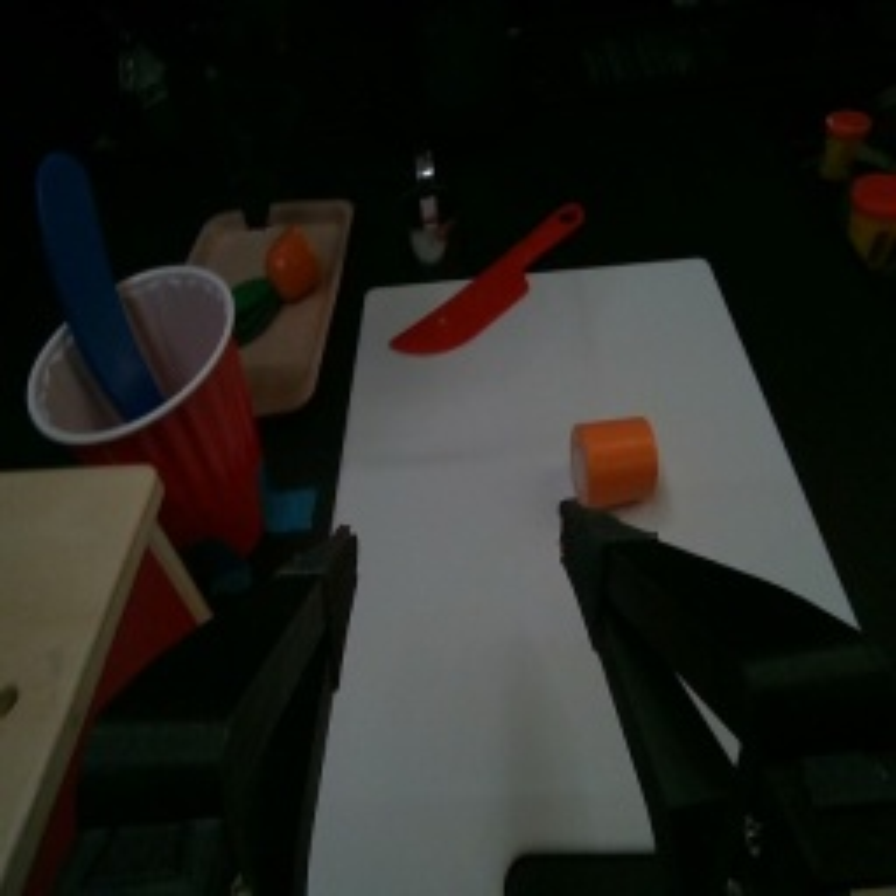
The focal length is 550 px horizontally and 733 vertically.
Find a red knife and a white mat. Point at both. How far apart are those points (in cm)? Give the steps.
Red knife: at (484, 288), depth ≈ 42.8 cm
White mat: at (526, 666), depth ≈ 27.6 cm
Offset across the image ≈ 17.7 cm
Depth offset = 42.8 - 27.6 = 15.2 cm
Total distance = √(offset across the image² + depth offset²) = √(17.7² + 15.2²) = 23.3 cm
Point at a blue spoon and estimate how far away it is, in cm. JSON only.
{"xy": [78, 246], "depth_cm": 26.6}
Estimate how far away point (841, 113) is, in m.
0.639
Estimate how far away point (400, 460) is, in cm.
35.3
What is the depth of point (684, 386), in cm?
35.7
